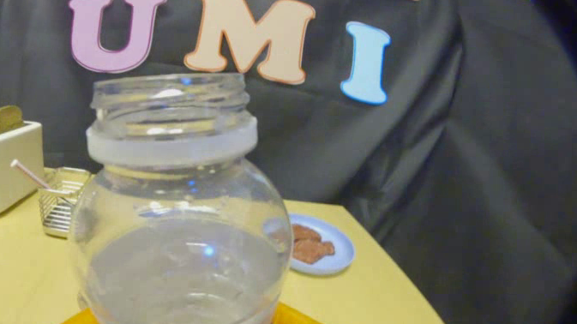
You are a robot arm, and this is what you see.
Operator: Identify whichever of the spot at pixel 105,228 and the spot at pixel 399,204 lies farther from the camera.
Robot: spot at pixel 399,204
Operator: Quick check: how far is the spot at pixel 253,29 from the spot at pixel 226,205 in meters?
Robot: 0.741
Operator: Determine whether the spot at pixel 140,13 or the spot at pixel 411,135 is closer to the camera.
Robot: spot at pixel 140,13
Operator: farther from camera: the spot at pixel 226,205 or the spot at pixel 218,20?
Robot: spot at pixel 218,20
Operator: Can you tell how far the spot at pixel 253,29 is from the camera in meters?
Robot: 0.677
